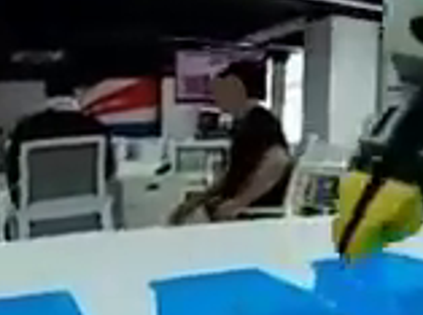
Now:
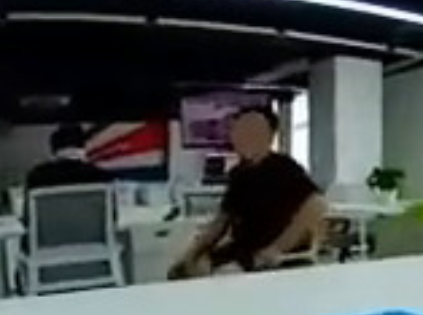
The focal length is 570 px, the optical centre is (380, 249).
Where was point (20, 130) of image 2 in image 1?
[12, 86]
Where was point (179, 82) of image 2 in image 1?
[174, 38]
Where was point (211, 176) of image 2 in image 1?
[204, 131]
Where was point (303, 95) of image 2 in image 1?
[298, 54]
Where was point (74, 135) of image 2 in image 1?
[67, 88]
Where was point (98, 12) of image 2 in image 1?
out of view
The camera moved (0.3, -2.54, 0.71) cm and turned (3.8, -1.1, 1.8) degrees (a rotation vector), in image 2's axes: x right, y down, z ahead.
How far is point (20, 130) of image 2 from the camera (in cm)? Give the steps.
Match in image 1: (12, 86)
Lens distortion: too large to triangulate
Depth by eye ≈ 430.9 cm
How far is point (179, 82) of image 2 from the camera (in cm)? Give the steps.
Match in image 1: (174, 38)
Lens distortion: too large to triangulate
Depth by eye ≈ 496.9 cm
